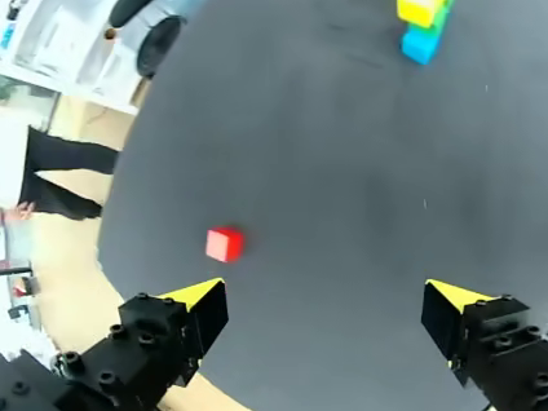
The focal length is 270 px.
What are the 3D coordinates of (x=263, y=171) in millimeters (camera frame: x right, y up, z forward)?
(-13, 39, 313)

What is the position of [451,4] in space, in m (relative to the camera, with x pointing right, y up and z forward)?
(0.209, 0.251, 0.213)

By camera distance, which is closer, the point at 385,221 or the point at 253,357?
the point at 385,221

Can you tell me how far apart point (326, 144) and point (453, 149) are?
13.6 cm

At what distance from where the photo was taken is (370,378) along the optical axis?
26.6 cm

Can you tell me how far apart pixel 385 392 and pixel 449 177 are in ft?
0.882

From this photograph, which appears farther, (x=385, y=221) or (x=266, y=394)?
(x=266, y=394)

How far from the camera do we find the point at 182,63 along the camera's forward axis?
1.212 feet

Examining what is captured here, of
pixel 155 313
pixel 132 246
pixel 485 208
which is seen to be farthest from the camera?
pixel 132 246

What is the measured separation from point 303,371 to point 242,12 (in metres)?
0.504

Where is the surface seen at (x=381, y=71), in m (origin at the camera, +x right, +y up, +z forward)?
(0.115, 0.148, 0.256)

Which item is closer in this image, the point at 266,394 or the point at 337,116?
the point at 337,116

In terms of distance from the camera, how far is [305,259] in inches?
11.57

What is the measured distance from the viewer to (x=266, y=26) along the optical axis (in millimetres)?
314

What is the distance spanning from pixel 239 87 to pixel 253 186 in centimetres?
13.2

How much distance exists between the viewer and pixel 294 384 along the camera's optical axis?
305mm

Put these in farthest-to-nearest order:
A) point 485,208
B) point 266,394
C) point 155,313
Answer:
point 266,394 → point 485,208 → point 155,313

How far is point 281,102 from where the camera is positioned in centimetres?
30.4

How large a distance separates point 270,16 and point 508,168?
0.358 m

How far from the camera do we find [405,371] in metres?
0.250

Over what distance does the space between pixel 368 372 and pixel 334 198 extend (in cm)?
21.5

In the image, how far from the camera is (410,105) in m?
0.245

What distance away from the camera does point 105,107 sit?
1664mm
